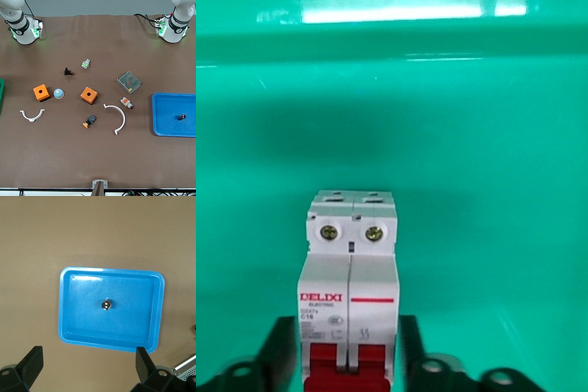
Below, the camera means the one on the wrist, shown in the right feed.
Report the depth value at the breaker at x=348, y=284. approximately 0.133 meters
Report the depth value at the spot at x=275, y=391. approximately 0.123 meters
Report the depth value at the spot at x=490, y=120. approximately 0.179 meters
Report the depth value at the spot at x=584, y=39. approximately 0.159 meters
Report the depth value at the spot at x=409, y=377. approximately 0.117 meters
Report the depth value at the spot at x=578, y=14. approximately 0.144 meters
